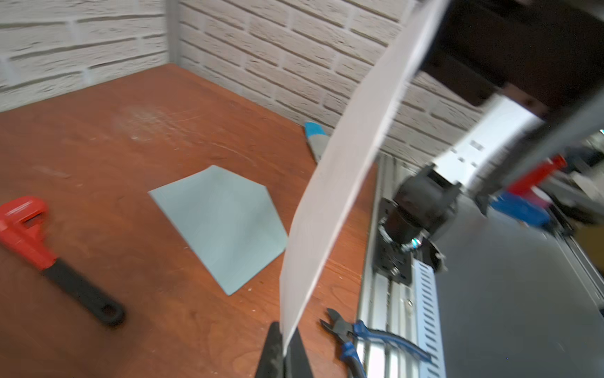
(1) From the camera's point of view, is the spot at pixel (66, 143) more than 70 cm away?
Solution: No
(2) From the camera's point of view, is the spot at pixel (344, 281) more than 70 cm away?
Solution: No
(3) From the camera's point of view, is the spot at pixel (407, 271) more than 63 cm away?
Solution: No
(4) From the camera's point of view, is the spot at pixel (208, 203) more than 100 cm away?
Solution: No
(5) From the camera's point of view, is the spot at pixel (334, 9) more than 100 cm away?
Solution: No
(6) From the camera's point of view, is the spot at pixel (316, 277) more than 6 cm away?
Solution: Yes
